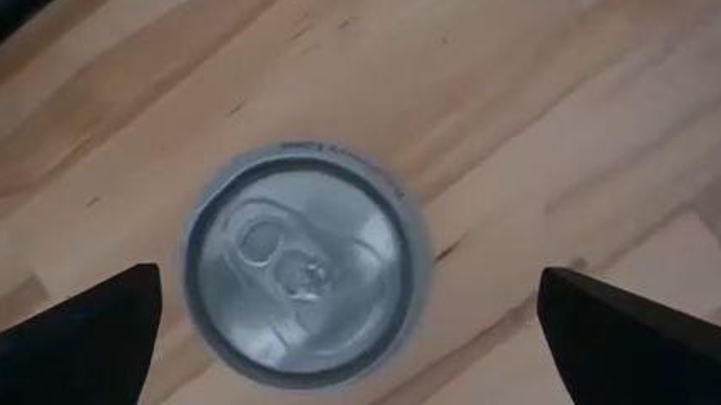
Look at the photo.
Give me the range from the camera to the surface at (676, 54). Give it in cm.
24.4 centimeters
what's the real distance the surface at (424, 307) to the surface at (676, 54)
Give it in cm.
15.4 centimeters
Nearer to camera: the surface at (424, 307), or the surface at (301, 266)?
the surface at (301, 266)
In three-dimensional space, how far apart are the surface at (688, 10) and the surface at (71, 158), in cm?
27.7 centimeters
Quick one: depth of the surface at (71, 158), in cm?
22.9 centimeters
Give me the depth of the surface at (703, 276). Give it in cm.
24.4 centimeters
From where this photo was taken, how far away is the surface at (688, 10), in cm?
24.4 centimeters
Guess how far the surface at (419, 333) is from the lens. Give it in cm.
23.7 centimeters
